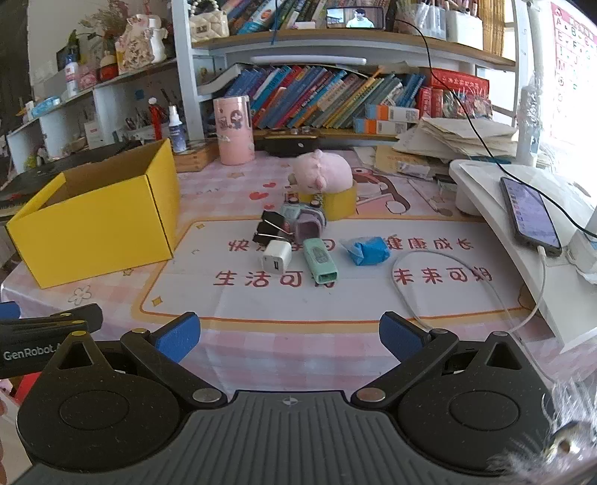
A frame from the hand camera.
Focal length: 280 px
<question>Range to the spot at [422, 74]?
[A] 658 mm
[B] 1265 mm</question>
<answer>A</answer>
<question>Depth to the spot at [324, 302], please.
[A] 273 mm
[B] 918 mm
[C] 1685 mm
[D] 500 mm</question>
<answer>A</answer>
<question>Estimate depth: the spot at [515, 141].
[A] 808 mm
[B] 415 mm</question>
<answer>B</answer>
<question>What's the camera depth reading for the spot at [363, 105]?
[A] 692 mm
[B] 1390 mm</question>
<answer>A</answer>
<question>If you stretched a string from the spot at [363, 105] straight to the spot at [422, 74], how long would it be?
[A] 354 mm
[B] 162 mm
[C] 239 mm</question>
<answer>C</answer>
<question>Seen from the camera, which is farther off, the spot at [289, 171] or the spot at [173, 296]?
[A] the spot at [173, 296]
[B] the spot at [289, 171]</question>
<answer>B</answer>
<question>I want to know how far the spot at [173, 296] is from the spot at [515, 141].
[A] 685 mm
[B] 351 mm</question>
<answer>A</answer>
